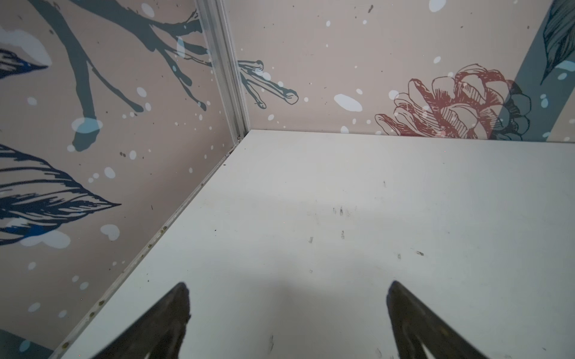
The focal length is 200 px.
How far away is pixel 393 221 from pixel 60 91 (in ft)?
1.352

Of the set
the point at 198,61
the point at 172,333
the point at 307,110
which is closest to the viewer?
the point at 172,333

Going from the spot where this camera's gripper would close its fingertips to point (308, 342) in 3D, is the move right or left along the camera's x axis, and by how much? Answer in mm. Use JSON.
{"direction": "right", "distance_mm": 20}

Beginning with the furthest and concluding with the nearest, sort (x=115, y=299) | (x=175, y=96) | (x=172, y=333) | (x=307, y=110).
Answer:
(x=307, y=110)
(x=175, y=96)
(x=115, y=299)
(x=172, y=333)

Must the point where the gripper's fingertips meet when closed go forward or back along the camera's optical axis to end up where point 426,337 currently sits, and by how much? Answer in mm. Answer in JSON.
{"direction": "back", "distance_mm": 27}

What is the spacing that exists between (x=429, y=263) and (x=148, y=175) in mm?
400

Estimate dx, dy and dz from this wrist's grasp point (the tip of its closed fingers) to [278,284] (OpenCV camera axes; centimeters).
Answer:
(-0.8, 5.8, 12.0)

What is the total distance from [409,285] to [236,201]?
240 mm

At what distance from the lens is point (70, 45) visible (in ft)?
0.735

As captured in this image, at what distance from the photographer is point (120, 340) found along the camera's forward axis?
0.209 feet

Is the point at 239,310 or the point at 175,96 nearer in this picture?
the point at 239,310

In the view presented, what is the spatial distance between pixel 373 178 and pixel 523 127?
1.080 ft

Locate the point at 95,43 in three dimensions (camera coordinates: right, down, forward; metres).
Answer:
(-0.233, -0.150, 0.246)

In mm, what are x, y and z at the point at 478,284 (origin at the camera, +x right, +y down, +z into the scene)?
(186, 100, 196)

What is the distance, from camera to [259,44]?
431mm

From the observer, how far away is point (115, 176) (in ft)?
0.914

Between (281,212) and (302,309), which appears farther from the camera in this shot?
(281,212)

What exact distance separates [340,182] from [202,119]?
0.310 metres

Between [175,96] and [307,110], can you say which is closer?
[175,96]

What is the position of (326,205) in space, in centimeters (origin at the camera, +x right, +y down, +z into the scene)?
(5.8, 4.0, 29.3)

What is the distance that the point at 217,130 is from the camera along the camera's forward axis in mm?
481

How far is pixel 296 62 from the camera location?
1.414ft

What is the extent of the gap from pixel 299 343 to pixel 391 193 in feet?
0.719

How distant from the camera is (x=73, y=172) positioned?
0.236m

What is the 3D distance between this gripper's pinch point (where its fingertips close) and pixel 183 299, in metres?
0.046

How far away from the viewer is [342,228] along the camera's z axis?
25.9 cm

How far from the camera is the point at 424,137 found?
1.444ft
